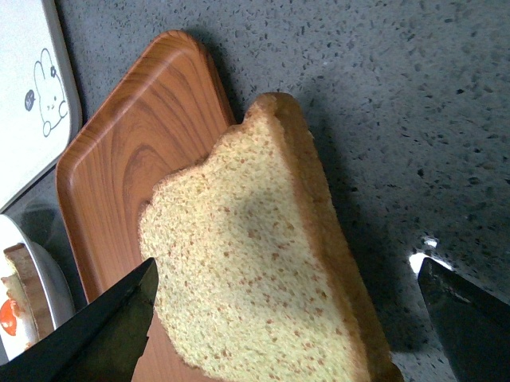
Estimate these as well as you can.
<question>Straight-line distance, gripper fingertips to the plate at column 163, row 117 (cm)?</question>
<answer>13.1 cm</answer>
